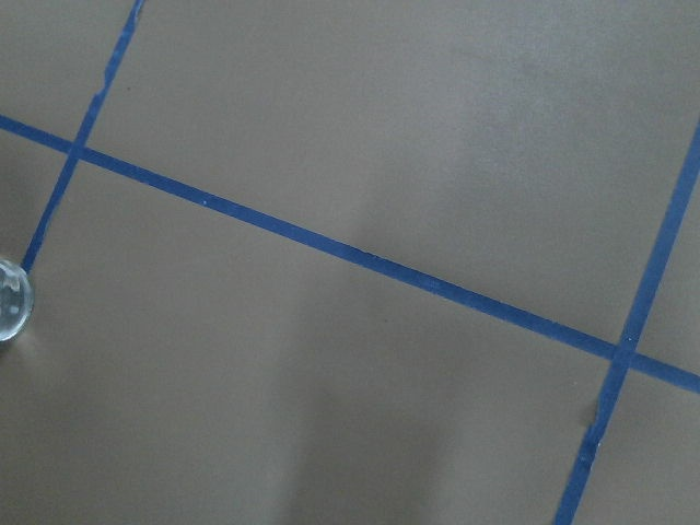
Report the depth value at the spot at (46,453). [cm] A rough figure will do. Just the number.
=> 36
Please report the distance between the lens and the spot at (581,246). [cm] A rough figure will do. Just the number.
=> 31
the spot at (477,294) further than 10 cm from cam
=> yes
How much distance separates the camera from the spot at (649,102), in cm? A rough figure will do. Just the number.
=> 32
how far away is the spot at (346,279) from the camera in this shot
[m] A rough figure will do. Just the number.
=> 0.34
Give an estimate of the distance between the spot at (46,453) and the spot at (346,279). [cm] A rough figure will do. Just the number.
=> 25
